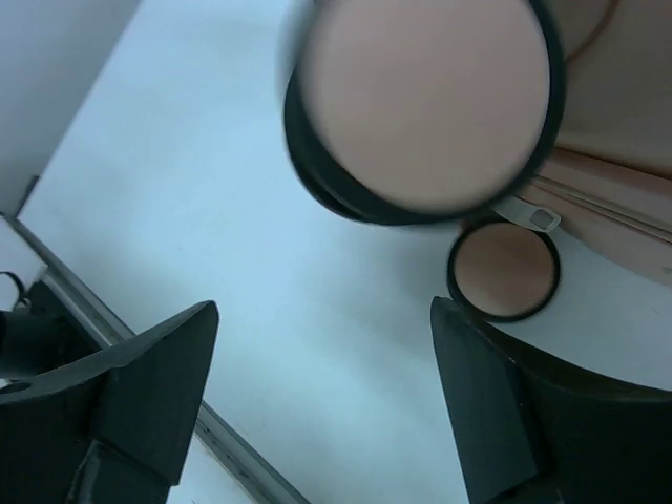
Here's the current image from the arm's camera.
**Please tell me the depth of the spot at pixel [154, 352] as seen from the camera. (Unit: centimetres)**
9.7

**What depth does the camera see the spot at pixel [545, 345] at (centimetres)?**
22.9

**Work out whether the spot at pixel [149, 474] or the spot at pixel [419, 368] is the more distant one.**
spot at pixel [419, 368]

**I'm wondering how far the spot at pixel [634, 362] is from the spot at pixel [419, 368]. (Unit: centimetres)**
11.3

